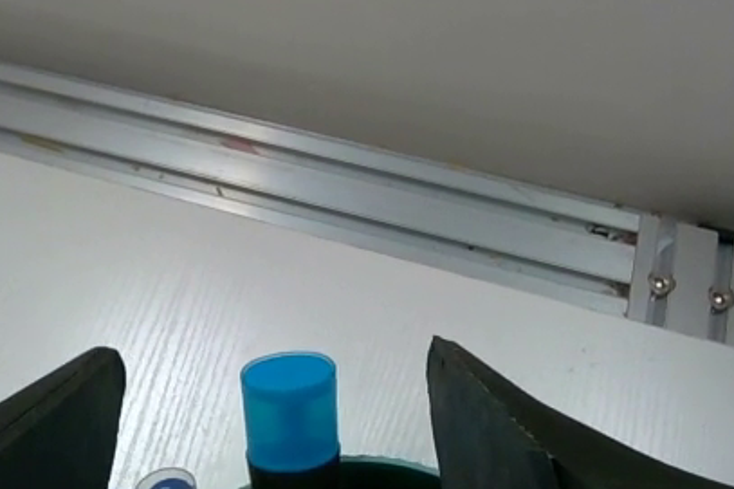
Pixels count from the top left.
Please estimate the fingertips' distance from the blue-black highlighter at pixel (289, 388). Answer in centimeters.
Distance is 3.9 cm.
